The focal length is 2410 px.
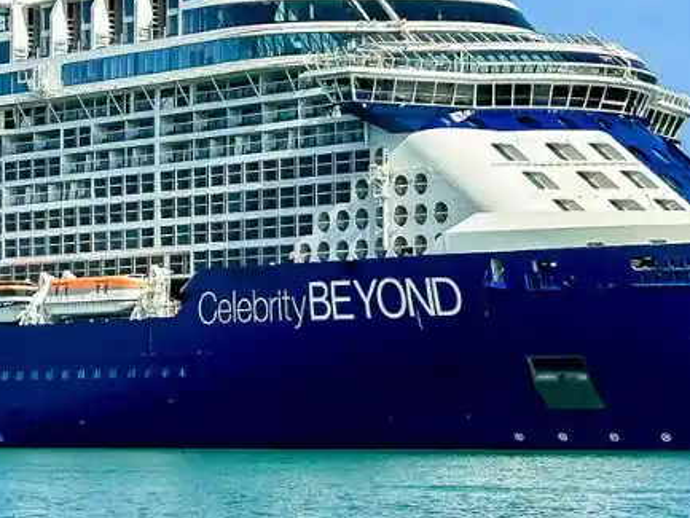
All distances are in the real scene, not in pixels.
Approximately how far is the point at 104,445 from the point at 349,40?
39.7ft

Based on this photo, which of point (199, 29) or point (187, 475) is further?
point (199, 29)

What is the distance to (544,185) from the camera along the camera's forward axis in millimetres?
55786

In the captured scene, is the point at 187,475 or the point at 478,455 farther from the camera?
the point at 478,455

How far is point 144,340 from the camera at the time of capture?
6035cm

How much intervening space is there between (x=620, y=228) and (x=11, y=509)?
16.9 meters

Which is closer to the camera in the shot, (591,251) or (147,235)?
(591,251)

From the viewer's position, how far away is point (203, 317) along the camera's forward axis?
59.2 m

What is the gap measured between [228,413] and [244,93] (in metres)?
8.89

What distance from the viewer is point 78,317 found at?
208 feet

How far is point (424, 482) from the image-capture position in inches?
1943

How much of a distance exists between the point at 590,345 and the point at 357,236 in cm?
723

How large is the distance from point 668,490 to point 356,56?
1694 centimetres

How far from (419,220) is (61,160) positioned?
574 inches

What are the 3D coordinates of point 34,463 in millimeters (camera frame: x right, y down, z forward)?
(-7769, 5104, 60554)

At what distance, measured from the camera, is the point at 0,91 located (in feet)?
226

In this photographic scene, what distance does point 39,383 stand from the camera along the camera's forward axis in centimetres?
6315

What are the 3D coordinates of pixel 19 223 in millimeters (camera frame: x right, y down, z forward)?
(-9140, -984, 68215)

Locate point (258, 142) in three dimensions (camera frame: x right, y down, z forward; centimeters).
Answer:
(-219, -296, 6158)

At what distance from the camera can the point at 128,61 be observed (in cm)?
6517

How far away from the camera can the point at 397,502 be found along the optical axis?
4281 centimetres
